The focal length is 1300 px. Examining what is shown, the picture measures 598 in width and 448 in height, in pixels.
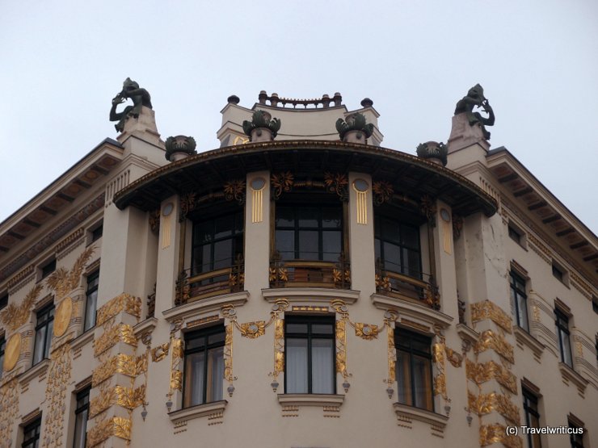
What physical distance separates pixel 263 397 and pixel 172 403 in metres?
2.54

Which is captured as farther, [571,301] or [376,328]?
[571,301]

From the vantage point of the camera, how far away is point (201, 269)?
35781 millimetres

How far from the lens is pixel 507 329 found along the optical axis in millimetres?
36719

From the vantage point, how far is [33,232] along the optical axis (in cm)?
4156

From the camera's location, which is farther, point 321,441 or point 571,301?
point 571,301

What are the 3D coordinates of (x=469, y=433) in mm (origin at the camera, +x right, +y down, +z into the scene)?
(4449, 5495, 33969)

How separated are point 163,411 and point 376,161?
8.85 m

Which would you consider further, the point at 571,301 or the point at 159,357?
the point at 571,301

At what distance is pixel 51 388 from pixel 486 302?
12773mm

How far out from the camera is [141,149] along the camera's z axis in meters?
38.6

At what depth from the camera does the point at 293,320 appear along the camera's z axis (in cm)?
3384

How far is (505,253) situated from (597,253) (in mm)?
6210

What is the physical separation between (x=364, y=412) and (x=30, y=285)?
14054mm

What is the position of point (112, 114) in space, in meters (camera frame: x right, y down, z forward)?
(-5.80, -3.42, 40.44)

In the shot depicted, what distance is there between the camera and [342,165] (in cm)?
3569

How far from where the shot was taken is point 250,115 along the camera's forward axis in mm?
44562

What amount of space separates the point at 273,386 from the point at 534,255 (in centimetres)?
1186

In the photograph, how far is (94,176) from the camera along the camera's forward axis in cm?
3906

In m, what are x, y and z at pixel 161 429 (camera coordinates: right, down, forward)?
(-3.53, 5.28, 33.25)

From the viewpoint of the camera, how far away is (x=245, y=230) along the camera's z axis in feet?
115
